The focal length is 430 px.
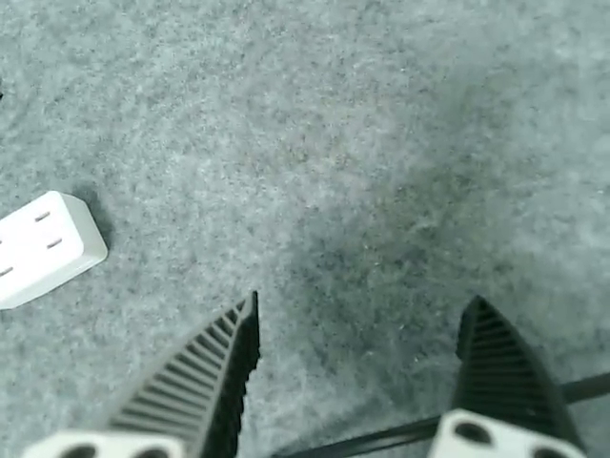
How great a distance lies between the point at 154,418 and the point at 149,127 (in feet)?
0.467

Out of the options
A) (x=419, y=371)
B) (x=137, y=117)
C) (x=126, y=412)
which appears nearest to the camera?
(x=126, y=412)

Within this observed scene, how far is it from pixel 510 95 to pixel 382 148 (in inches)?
2.03

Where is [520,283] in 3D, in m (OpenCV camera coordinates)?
(0.075, 0.019, 0.149)

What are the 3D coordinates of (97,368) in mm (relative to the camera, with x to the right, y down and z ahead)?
(-81, 55, 170)

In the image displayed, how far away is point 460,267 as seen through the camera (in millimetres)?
154

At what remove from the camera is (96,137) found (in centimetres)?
19.4

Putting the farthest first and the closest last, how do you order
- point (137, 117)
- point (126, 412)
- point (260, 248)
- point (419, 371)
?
point (137, 117)
point (260, 248)
point (419, 371)
point (126, 412)

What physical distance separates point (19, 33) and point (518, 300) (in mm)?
260

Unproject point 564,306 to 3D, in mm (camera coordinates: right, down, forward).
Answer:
(88, 26, 145)

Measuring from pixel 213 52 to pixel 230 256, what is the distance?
0.094 metres

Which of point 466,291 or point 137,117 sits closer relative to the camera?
point 466,291

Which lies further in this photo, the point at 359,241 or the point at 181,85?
the point at 181,85

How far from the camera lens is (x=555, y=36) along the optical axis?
0.167 metres

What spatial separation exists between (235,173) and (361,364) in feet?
0.294

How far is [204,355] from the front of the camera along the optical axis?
0.316ft

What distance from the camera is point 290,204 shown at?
6.73 inches

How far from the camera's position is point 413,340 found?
0.496 ft

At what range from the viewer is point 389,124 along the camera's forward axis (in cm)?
17.1

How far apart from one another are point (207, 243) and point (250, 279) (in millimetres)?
23

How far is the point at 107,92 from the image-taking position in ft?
0.651

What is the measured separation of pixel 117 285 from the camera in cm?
17.6

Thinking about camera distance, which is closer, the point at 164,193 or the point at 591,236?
the point at 591,236
